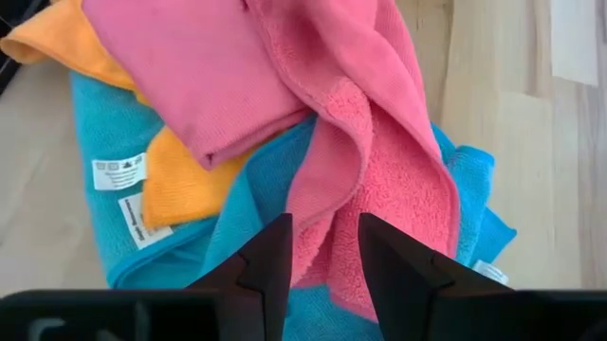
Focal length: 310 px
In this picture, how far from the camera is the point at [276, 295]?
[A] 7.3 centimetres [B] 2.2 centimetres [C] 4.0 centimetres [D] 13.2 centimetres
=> A
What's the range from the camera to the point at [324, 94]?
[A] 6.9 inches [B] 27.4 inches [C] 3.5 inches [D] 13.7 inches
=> A
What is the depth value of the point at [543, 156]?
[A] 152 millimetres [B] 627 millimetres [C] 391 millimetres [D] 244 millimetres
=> D
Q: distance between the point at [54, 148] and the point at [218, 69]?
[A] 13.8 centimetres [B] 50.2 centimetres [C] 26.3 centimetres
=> A
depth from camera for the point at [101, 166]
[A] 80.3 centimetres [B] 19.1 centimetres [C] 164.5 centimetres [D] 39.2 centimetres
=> B
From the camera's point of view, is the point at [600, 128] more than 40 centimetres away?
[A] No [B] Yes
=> A
